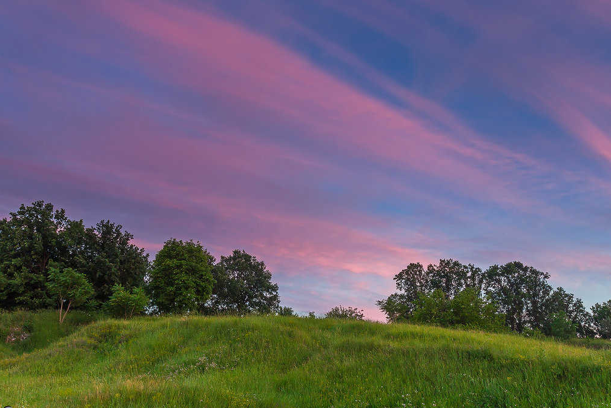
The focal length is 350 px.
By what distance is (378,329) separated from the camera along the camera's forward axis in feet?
65.7

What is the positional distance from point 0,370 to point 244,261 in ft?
137

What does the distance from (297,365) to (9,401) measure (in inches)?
359

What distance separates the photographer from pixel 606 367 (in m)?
9.95

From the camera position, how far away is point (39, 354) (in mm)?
21910

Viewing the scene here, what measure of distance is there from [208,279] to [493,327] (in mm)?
33076

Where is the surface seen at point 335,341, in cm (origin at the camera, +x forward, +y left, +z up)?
(1759, -147, -674)

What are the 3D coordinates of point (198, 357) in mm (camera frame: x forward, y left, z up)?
(16456, 4885, -7024)

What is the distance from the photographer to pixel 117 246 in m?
47.7

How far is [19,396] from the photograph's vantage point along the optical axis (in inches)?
424

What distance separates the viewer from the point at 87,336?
23.8m

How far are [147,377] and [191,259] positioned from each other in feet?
98.0

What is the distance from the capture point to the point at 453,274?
212ft

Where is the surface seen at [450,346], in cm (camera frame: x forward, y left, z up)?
(1385, -564, -551)

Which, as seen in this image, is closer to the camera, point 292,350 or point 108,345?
point 292,350

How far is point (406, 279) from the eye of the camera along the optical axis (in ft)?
211

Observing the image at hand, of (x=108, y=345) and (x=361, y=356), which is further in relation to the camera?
(x=108, y=345)

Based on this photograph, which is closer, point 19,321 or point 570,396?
point 570,396

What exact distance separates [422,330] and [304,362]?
7.55m

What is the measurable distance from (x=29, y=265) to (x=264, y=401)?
44.3 metres

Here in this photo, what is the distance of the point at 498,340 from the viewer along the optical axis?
16281mm

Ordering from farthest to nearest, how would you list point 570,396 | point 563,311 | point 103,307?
point 563,311, point 103,307, point 570,396

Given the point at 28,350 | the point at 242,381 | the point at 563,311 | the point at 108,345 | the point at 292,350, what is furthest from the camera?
the point at 563,311
